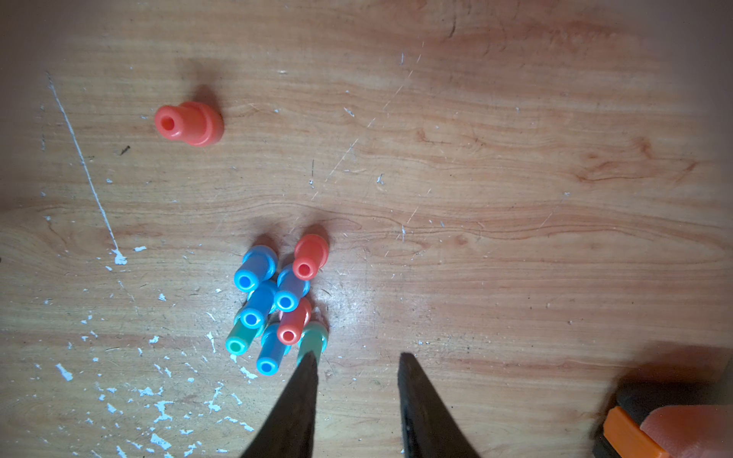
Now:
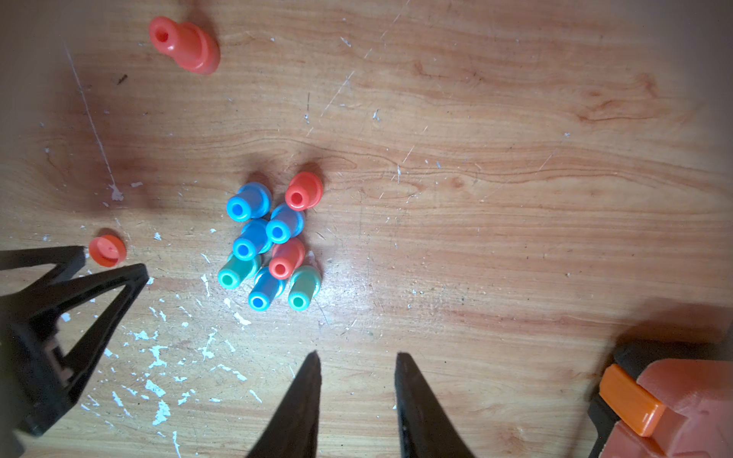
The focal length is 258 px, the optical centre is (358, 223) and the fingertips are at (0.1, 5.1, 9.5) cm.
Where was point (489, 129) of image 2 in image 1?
[491, 190]
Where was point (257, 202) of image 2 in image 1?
[263, 267]
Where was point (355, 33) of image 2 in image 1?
[358, 104]
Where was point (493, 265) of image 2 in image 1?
[497, 316]
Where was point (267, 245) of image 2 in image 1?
[274, 306]
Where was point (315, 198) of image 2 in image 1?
[321, 261]
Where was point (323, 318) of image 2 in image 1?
[330, 370]
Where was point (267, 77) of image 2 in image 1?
[271, 146]
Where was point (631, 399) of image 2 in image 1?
[635, 444]
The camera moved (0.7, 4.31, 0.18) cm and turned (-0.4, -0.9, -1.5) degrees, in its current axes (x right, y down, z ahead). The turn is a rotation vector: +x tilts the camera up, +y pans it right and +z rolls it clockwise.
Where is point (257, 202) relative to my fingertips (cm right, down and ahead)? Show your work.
In image 1: (263, 267)
Lens distortion: small
Without the rotation = (263, 267) rotated by (0.4, 0.9, 1.5) degrees = (267, 262)
Disparity in y = 262 − 202 = 60 px
Pixels from centre = 262 − 223 = 39 px
Depth = (focal length × move down − pixels from centre × move ahead) ÷ disparity = (258 × 4.31 − 39 × 0.18) ÷ 60 = (1111.98 − 7.02) ÷ 60 = 1104.96 ÷ 60 = 18.4 cm
Right of the camera = (x − centre x) × depth ÷ focal length = (257 − 358) × 18.4 ÷ 258 = -7.2 cm
Down from the camera = (y − centre y) × depth ÷ focal length = (202 − 223) × 18.4 ÷ 258 = -1.5 cm
Offset = (right, down, depth) − fingertips = (-7.2, -1.5, 18.4) − (0.1, 5.1, 9.5) = (-7.3, -6.6, 8.9) cm
Between the fingers? no
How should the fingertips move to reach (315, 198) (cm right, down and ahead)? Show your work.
In image 1: (321, 261)
Lens distortion: small, but non-square pixels can throw off triangulation
Estimated depth ≈ 19.1 cm
Right of the camera ≈ -3.2 cm
Down from the camera ≈ -1.7 cm
Offset = (right, down, depth) − fingertips = (-3.2, -1.7, 19.1) − (0.1, 5.1, 9.5) = (-3.3, -6.8, 9.6) cm
Between the fingers? no
